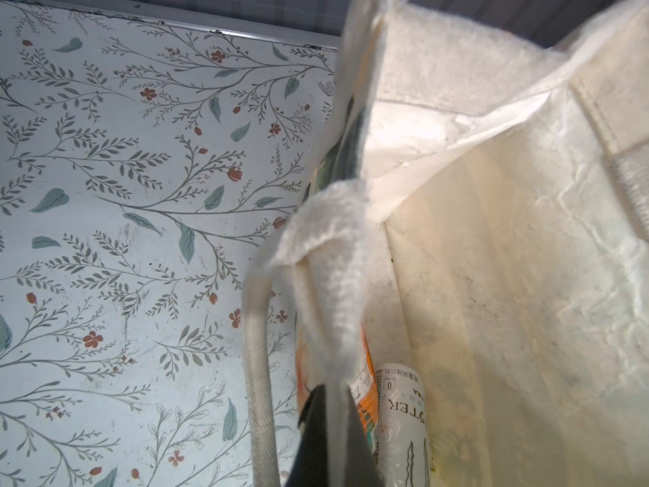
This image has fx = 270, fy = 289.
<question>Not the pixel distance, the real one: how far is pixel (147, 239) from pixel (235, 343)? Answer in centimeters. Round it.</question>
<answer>13 centimeters</answer>
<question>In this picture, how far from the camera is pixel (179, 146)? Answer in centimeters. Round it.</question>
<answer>31 centimeters</answer>
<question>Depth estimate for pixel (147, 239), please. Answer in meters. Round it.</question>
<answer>0.28 meters</answer>
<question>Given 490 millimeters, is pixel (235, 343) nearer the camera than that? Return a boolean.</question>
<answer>true</answer>
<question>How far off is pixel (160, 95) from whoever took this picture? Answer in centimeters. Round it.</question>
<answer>32 centimeters</answer>
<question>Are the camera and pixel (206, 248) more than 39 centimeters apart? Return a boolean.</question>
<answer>false</answer>
